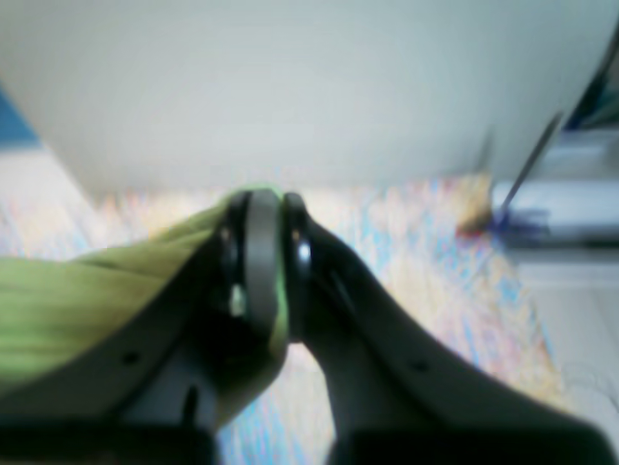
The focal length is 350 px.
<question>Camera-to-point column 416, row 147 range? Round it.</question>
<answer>approximately 56 centimeters</answer>
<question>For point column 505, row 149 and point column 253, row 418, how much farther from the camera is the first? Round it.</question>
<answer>approximately 18 centimeters</answer>
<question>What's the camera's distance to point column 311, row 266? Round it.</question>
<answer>approximately 9 centimeters</answer>
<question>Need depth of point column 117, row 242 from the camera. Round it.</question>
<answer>approximately 56 centimeters</answer>
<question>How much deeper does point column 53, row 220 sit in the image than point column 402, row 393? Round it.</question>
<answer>approximately 53 centimeters</answer>
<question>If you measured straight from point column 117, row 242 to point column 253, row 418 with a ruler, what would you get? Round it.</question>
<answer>approximately 36 centimeters</answer>
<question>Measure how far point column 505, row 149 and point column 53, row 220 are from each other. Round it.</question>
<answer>approximately 77 centimeters</answer>
